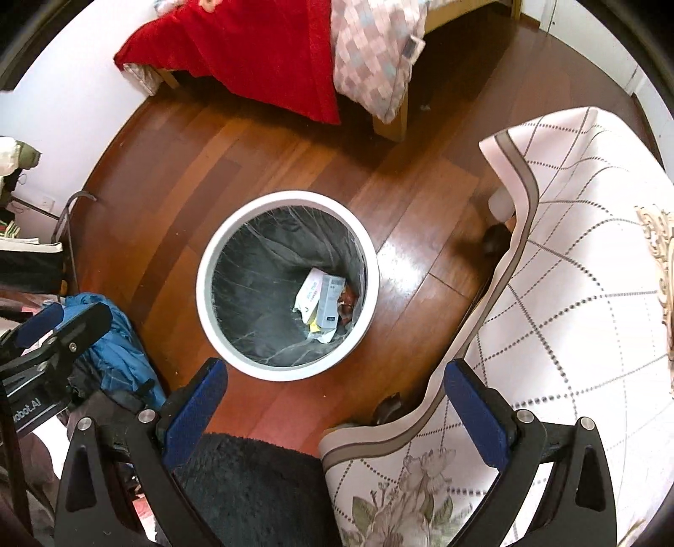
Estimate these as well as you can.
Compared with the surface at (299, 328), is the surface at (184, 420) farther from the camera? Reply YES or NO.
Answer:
NO.
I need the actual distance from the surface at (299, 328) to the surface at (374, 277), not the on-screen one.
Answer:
Estimated: 0.298 metres.
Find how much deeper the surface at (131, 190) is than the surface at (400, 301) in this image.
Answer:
Looks like 0.263 metres.
